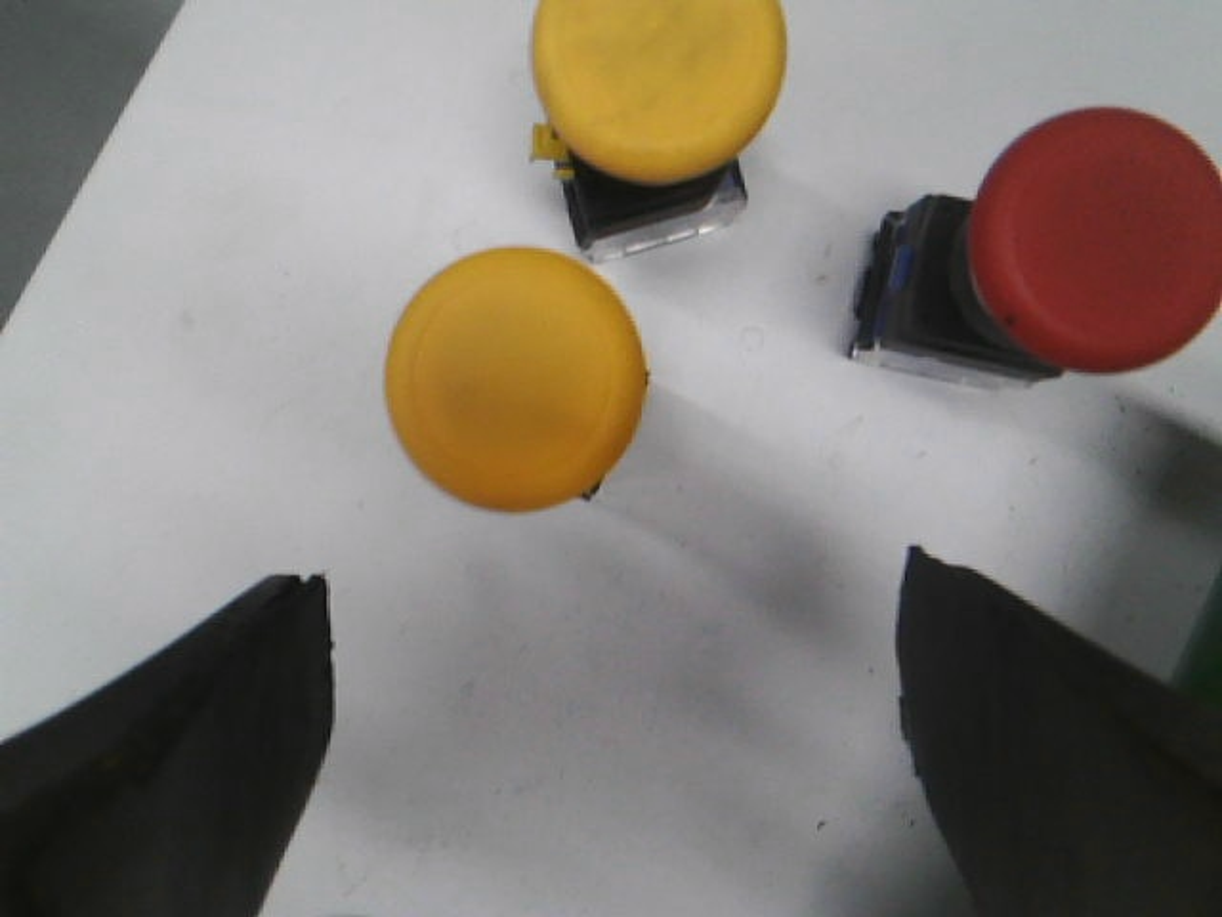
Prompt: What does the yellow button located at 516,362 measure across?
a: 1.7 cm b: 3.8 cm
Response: b

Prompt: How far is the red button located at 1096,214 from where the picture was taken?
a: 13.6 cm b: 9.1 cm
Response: a

